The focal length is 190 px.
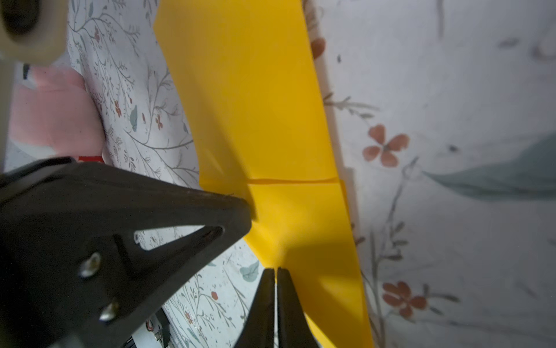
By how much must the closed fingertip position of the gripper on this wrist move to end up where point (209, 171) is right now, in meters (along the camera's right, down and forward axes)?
(-0.042, -0.049, 0.030)

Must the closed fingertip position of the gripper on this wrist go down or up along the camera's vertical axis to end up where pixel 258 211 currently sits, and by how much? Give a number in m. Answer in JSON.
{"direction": "up", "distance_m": 0.030}

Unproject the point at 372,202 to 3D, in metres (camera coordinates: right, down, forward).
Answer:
(0.033, 0.011, 0.066)

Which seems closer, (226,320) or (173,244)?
(173,244)

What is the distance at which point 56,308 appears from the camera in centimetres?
6.3

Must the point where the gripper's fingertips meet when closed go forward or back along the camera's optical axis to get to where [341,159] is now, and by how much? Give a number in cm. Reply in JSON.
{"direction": "back", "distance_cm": 2.5}

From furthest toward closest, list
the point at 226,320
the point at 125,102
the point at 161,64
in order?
the point at 125,102 > the point at 226,320 > the point at 161,64

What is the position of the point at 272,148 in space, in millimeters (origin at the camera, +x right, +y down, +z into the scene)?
(-2, -8, 85)

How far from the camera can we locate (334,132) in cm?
6.9

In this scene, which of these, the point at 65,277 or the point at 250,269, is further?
the point at 250,269

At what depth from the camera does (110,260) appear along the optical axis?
7.8 centimetres

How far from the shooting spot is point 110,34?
18.6cm

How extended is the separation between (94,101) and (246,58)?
331 millimetres

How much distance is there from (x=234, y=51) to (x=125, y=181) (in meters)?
0.070

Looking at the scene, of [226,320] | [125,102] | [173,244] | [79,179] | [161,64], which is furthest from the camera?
[125,102]

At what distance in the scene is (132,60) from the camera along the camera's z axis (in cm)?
16.7

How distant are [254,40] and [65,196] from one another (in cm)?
8.4

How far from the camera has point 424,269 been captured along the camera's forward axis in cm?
6.1

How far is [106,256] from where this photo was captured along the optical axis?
7.6 cm

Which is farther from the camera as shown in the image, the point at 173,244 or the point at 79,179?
the point at 173,244

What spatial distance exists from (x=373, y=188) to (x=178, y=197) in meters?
0.078

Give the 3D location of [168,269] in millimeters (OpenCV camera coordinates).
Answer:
(-51, 44, 91)

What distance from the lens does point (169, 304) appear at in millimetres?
261

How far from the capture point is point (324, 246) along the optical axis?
0.264 ft

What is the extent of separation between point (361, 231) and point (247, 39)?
0.269ft

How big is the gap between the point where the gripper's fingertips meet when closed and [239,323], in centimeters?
8.3

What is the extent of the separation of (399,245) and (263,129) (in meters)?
0.065
